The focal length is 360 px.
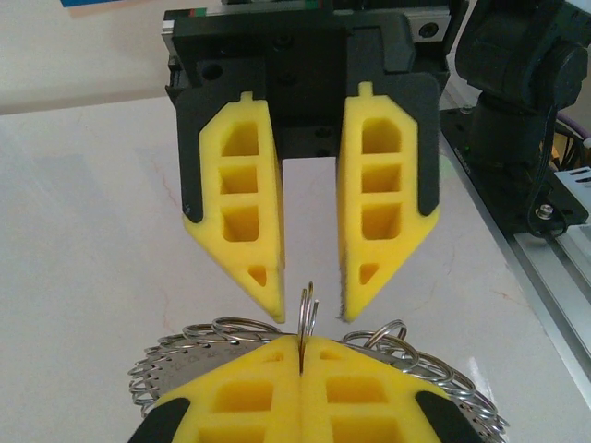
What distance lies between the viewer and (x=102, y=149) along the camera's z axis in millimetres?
474

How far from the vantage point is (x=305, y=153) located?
0.156 meters

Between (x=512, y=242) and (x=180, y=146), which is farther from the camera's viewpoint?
(x=512, y=242)

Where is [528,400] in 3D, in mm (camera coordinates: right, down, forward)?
(136, 105, 210)

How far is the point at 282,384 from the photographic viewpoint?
6.8 centimetres

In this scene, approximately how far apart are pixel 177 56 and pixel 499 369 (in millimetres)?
244

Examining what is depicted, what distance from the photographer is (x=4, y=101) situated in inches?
25.39

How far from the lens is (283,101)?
131 mm

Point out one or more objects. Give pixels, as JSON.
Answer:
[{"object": "keyring", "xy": [181, 356]}]

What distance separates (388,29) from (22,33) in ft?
2.295

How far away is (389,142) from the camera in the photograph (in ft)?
0.347

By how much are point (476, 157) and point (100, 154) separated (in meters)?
0.446

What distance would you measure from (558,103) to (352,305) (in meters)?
0.271

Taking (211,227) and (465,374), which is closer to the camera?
(211,227)

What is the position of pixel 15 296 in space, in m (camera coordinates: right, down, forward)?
(-0.241, 0.065, 0.308)

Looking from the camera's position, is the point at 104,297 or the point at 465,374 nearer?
the point at 465,374

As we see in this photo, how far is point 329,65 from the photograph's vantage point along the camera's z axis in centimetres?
11.6

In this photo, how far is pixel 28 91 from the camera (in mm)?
634
